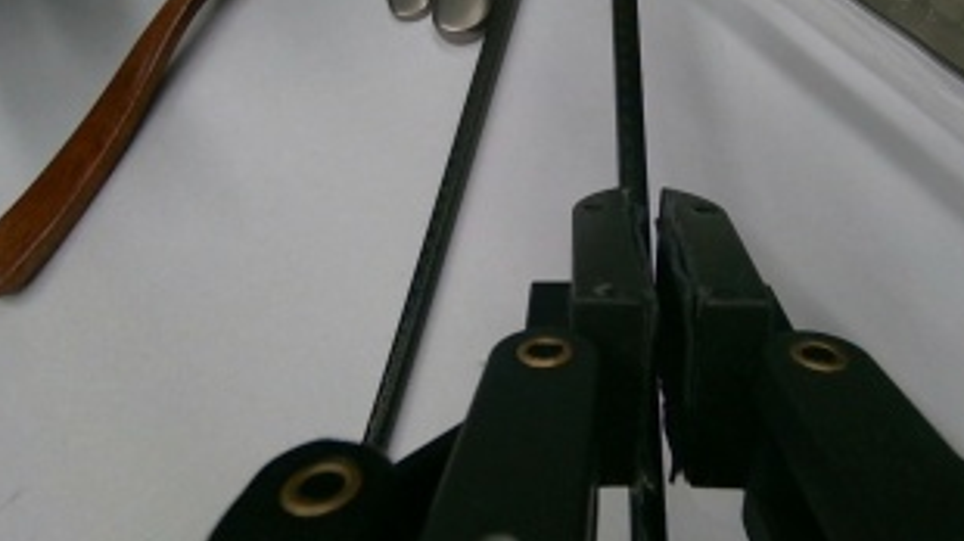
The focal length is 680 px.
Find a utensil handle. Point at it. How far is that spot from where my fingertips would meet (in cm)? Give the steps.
Where the fingertips would meet: at (628, 231), depth ≈ 11.2 cm
Utensil handle: at (4, 259), depth ≈ 16.9 cm
Forward = object depth − fingertip depth = 16.9 − 11.2 = 5.7 cm
Right of the fingertips ≈ -15.3 cm
Down from the fingertips ≈ 1.1 cm
Distance = √(forward² + right² + down²) = √(5.7² + (-15.3)² + 1.1²) = 16.4 cm
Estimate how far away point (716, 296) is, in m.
0.071
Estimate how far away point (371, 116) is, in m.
0.185
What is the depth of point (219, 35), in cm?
20.7
